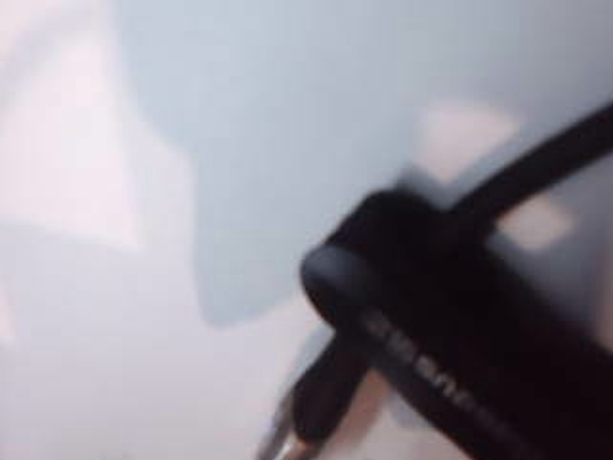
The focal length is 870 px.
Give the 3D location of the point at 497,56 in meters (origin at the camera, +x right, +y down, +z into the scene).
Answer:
(0.016, -0.015, 0.073)

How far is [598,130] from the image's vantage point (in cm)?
7.2

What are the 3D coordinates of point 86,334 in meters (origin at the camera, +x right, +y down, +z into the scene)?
(-0.033, 0.016, 0.133)

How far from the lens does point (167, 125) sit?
9.6 cm

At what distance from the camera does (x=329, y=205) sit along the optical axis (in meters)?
0.093

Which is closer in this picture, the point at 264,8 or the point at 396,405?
the point at 264,8

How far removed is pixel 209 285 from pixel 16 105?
1.28 inches

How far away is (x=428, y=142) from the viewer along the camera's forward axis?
8.2 centimetres

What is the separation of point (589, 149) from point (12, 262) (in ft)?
0.288

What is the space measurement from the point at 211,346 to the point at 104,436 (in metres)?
0.043

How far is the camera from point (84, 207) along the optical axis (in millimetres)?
112

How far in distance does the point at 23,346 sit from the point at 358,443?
58mm

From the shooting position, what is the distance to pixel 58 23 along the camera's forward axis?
9.3 centimetres

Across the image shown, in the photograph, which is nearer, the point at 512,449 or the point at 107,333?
the point at 512,449

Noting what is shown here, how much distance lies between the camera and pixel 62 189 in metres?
0.112

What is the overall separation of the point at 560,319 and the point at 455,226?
1.6 cm

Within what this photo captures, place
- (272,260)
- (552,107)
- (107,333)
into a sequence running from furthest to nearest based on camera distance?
1. (107,333)
2. (272,260)
3. (552,107)

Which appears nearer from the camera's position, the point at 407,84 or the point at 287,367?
the point at 407,84

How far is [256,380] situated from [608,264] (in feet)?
0.181

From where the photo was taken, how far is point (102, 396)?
14.3 cm

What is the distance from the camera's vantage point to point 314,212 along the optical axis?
0.312 ft

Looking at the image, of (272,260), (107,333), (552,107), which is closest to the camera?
(552,107)

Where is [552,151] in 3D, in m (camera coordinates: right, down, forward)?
(0.021, -0.007, 0.075)
